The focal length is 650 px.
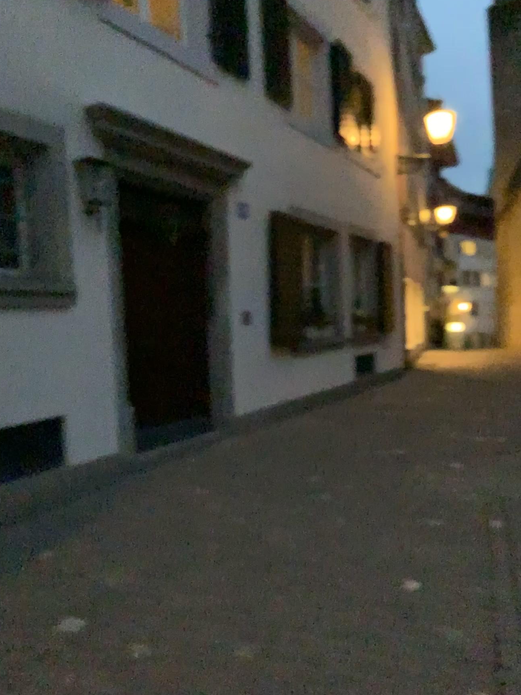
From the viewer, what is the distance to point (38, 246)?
444 cm

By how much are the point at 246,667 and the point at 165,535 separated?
1.43 m

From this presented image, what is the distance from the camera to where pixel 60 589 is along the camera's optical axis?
10.3ft

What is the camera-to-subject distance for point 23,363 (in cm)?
428

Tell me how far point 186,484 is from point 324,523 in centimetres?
125

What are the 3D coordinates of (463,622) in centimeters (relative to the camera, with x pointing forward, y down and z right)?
(275, 116, 85)

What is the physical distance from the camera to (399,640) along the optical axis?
8.58ft

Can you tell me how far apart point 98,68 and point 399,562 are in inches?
154

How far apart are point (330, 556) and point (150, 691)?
1.38 metres

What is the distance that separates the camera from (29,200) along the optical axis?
4.42 meters

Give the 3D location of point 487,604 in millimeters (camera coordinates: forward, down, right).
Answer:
(2900, 1144, 1011)

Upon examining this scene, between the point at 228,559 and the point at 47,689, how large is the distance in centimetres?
123

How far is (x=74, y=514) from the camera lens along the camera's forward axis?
418 centimetres

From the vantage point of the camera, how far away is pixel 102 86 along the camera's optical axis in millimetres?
4737

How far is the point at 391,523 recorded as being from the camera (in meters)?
3.96

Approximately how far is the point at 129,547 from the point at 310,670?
1498 millimetres

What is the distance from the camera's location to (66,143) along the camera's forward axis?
454cm

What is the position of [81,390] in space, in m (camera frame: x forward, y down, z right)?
(4.66, 0.31, -1.28)
